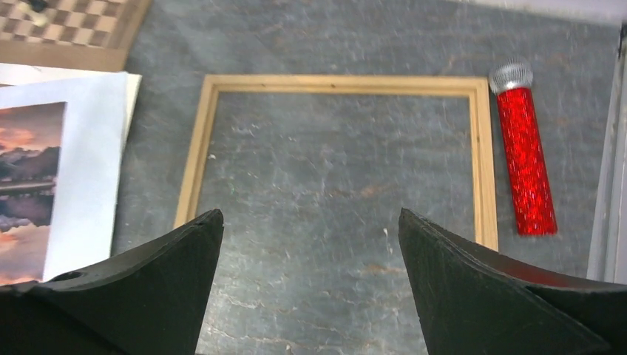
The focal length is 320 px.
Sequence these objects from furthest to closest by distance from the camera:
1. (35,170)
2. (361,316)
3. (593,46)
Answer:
(35,170) → (593,46) → (361,316)

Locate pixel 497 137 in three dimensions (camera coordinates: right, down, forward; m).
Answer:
(0.247, -0.055, 0.423)

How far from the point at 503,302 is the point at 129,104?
0.55m

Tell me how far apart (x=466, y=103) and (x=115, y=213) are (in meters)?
0.53

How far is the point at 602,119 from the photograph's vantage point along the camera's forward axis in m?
0.41

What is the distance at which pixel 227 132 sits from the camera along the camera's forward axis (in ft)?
1.57

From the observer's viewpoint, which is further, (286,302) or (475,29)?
(475,29)

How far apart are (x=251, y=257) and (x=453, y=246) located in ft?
1.18

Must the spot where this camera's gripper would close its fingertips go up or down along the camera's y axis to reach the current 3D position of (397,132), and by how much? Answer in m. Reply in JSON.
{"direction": "up", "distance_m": 0.082}

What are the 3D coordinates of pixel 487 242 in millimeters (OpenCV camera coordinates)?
(209, 76, 378)

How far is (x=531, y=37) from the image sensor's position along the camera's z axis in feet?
1.50

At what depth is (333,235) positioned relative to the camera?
1.366ft

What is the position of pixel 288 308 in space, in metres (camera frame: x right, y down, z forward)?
(-0.029, 0.162, 0.399)

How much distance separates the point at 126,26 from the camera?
0.53m

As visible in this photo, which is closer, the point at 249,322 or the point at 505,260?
the point at 505,260

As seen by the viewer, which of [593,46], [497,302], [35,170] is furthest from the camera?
[35,170]

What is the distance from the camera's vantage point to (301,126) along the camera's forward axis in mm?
465

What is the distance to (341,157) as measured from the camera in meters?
0.45

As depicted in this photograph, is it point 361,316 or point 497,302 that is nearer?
point 497,302

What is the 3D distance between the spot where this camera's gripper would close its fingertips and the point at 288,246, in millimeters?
282

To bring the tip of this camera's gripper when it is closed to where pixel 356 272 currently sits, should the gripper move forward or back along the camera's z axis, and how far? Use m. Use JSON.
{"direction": "forward", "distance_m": 0.251}

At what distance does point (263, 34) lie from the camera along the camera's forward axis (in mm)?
518

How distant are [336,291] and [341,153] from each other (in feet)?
0.60

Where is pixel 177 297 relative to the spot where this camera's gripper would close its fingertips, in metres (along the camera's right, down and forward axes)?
(-0.041, 0.020, -0.049)

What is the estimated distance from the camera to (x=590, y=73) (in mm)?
433

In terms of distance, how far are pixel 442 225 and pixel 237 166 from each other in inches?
11.38

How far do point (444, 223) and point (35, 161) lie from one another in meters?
0.61
